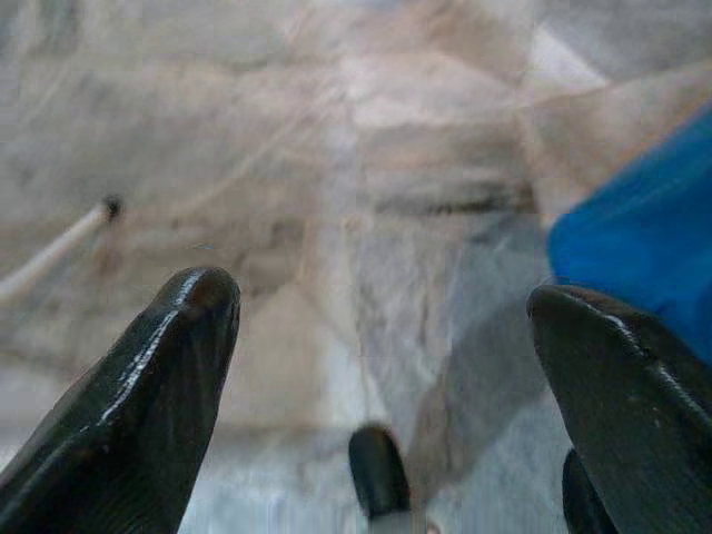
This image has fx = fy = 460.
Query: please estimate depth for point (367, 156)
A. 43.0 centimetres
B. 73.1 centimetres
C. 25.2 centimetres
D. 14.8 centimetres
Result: B. 73.1 centimetres
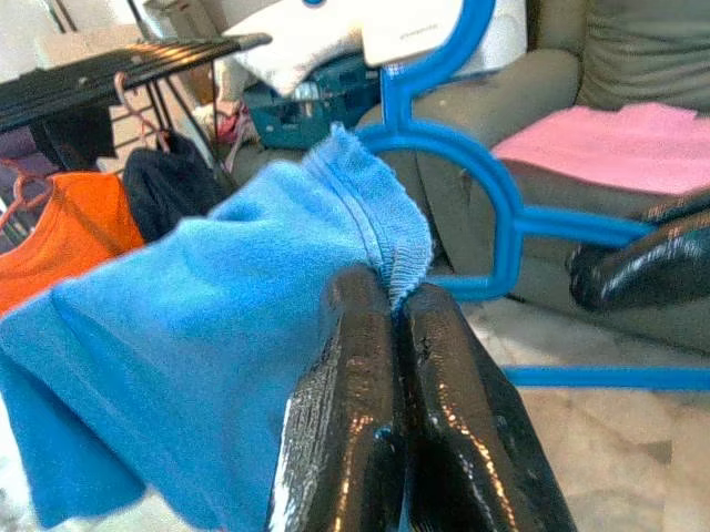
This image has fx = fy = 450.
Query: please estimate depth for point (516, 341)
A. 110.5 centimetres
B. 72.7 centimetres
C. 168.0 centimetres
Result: A. 110.5 centimetres
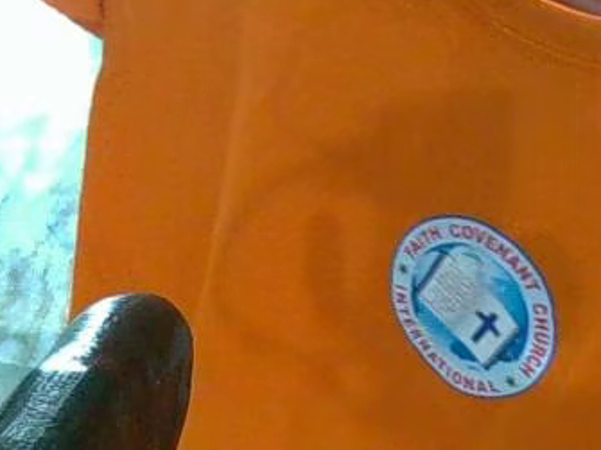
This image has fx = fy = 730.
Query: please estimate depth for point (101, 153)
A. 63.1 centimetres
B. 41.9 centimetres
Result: B. 41.9 centimetres
